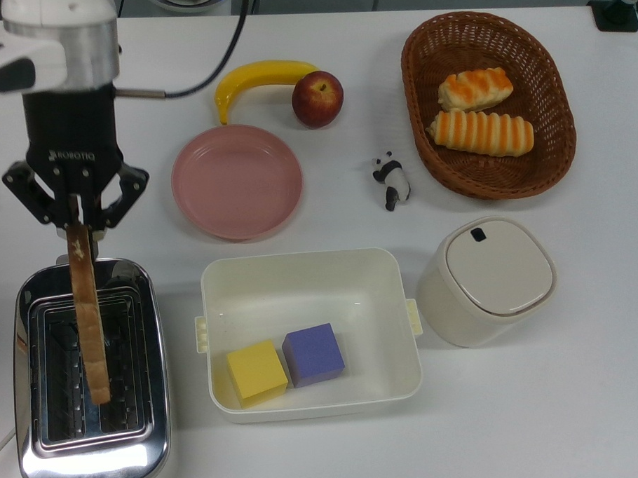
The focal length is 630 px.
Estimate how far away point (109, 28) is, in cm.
48.4
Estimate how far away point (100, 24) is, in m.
0.475
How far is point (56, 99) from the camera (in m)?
0.497
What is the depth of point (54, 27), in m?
0.459
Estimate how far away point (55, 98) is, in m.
0.499
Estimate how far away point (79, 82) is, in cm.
48.5
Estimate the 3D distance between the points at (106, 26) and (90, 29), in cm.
1.6
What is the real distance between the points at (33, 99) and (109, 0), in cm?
9.8
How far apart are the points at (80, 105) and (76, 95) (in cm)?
2.0
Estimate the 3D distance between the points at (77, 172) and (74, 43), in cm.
12.4
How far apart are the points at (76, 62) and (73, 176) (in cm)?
11.5
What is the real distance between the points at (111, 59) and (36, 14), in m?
0.067
